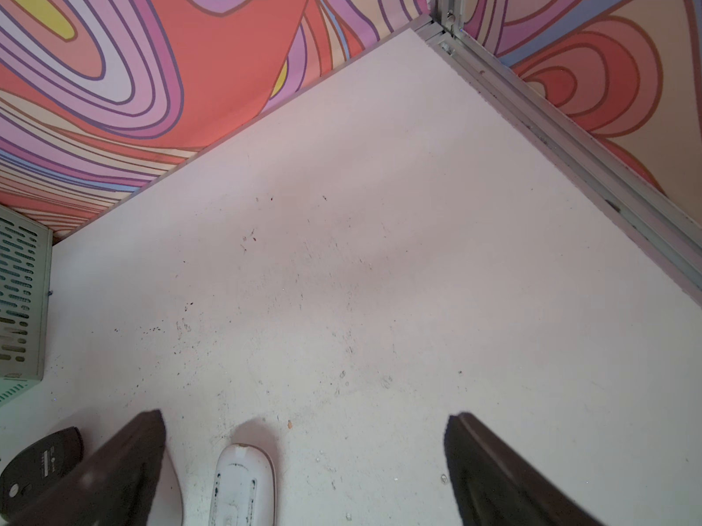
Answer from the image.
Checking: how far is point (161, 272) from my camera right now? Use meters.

roughly 0.361m

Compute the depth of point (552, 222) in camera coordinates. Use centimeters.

roughly 28.6cm

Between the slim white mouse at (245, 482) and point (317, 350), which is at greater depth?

point (317, 350)

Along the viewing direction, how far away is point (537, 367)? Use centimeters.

roughly 24.6cm

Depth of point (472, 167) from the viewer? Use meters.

roughly 0.323m

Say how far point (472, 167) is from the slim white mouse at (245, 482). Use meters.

roughly 0.342m

